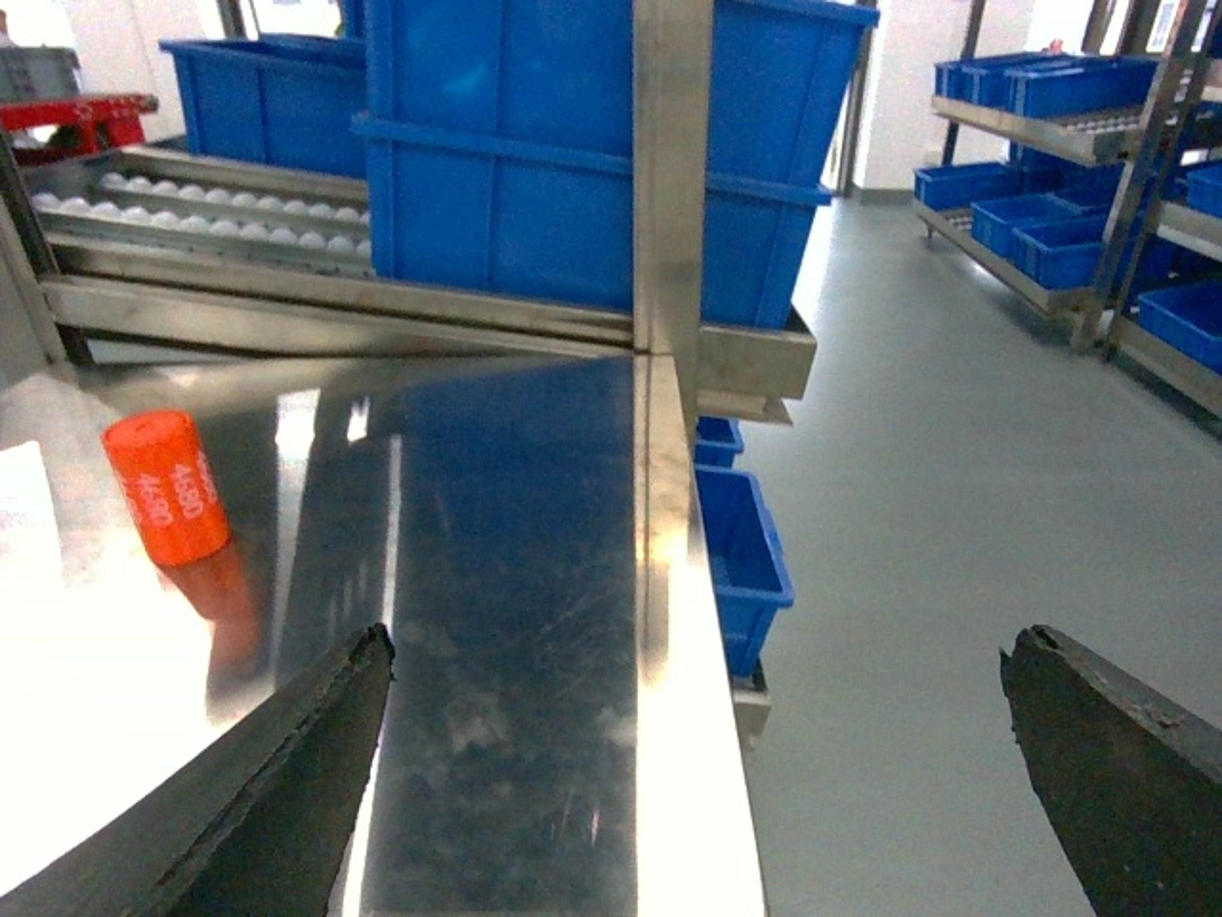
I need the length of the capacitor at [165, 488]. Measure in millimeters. around 93 millimeters
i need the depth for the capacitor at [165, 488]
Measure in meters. around 0.435 meters
